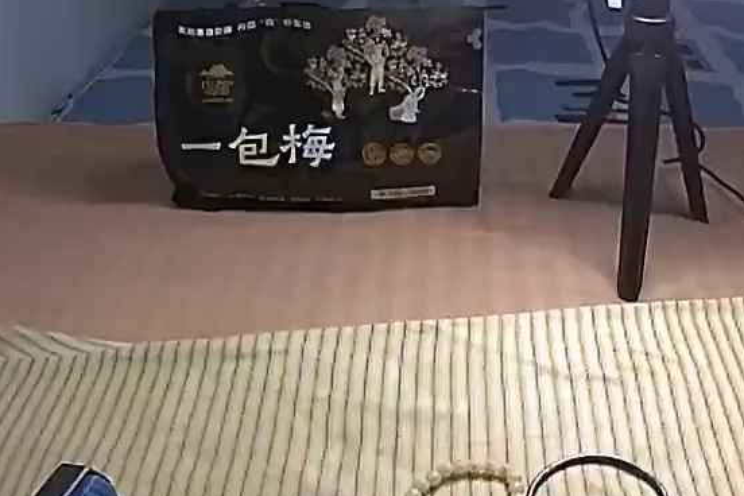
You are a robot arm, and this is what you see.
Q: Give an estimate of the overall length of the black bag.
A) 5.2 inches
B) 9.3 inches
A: B
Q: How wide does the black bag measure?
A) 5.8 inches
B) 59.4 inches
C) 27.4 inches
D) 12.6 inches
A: A
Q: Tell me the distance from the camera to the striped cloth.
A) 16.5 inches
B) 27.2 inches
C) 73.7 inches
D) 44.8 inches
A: A
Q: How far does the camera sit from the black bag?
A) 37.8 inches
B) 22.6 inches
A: B
